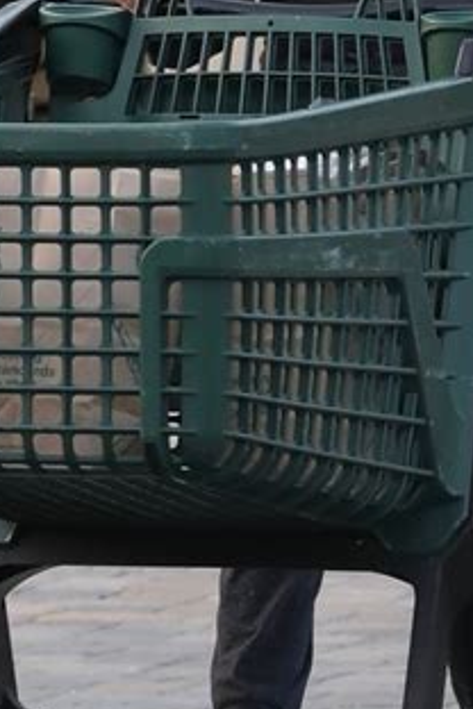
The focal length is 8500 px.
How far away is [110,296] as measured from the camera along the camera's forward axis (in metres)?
9.67

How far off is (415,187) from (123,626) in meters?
5.94

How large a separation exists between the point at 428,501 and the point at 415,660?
24cm

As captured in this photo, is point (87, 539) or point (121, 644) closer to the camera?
point (87, 539)

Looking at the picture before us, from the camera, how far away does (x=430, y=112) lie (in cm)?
1004

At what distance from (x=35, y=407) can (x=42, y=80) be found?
6.48 ft

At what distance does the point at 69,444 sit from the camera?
9.71 meters

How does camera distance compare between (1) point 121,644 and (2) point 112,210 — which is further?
(1) point 121,644

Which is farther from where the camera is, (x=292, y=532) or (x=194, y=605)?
(x=194, y=605)

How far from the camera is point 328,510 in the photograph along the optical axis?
10.0 metres

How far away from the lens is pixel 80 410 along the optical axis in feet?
31.9

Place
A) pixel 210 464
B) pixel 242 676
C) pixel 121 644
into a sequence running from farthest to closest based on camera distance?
pixel 121 644 > pixel 242 676 > pixel 210 464

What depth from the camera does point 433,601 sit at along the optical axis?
10346 millimetres

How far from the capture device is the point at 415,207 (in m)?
10.1

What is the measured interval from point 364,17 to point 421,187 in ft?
2.16

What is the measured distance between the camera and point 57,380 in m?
9.73

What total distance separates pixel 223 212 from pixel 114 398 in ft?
0.86

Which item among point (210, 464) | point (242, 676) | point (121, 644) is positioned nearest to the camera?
point (210, 464)

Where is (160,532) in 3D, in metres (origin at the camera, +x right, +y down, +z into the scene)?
(-0.09, 0.22, 10.32)

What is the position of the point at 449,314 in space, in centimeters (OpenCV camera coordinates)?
(26, -5, 1026)

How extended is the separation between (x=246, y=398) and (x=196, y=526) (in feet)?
1.93

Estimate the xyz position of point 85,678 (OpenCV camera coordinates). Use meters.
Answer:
(-0.26, 0.57, 14.86)

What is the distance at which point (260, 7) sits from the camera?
1097 centimetres
